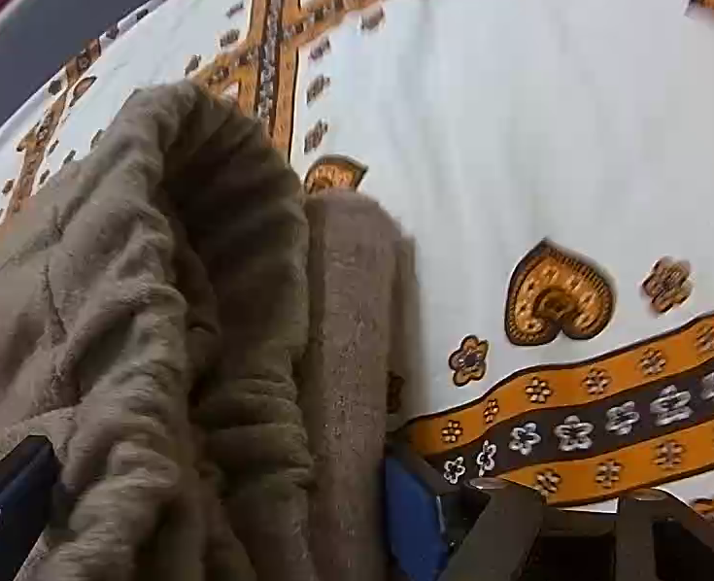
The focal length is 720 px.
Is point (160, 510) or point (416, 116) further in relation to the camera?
point (416, 116)

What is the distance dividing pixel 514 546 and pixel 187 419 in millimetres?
59

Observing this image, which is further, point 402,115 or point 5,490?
point 402,115

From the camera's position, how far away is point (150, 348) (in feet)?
0.380

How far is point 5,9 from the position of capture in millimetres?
992

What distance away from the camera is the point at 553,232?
0.160 metres

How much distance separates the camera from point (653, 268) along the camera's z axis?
14.0 cm

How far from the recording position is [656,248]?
0.142 metres

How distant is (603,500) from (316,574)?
5.3 cm

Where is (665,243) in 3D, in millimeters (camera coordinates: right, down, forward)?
(65, -9, 141)

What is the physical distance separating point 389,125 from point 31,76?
1039mm

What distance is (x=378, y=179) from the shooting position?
0.672ft

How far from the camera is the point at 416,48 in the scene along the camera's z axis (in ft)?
0.738

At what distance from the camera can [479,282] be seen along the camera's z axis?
166 mm

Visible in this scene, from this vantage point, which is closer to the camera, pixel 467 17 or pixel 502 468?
pixel 502 468

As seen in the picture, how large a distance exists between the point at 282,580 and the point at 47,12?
1068 mm

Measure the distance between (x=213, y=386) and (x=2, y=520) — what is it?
0.049m

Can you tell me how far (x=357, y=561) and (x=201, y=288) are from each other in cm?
5.9

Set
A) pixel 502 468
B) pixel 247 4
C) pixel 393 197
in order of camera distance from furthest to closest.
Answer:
1. pixel 247 4
2. pixel 393 197
3. pixel 502 468

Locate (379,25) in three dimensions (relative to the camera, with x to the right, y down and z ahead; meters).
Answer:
(0.010, -0.093, 0.245)

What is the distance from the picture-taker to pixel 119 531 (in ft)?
0.321

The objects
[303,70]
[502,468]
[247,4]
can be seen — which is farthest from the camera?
[247,4]

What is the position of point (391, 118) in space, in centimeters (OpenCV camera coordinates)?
(1.1, -5.2, 21.5)
